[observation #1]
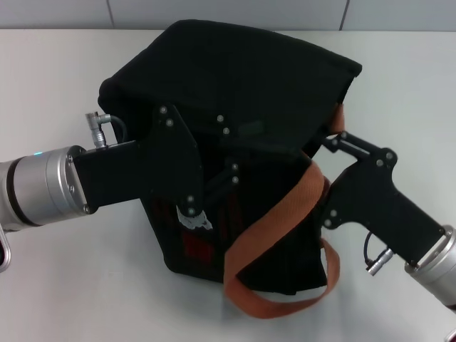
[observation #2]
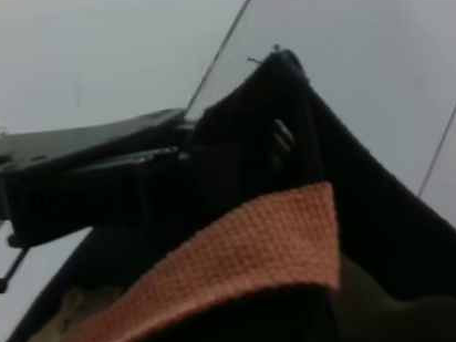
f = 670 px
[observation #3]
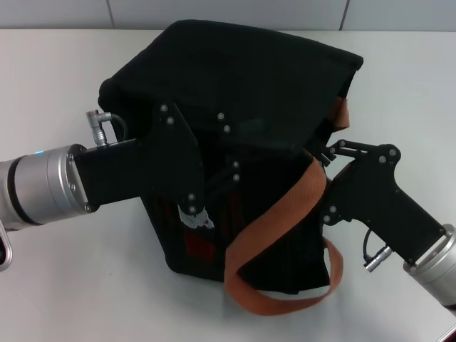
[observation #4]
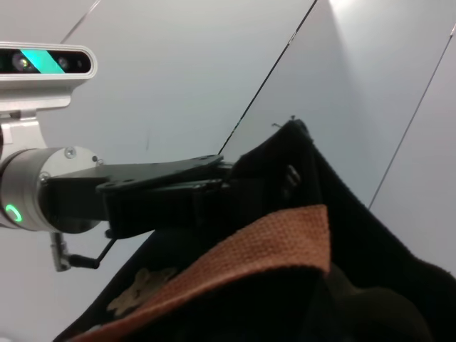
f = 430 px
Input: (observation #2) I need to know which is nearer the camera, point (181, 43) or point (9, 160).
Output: point (9, 160)
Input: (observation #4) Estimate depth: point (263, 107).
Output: 36.9 in
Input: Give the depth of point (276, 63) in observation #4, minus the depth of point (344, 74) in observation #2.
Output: 6.6 in
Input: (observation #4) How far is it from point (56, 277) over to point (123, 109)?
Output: 12.5 in
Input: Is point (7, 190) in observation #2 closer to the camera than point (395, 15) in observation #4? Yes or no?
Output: yes
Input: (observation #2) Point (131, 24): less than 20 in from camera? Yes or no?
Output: no
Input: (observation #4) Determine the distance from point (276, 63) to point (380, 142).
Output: 13.5 in
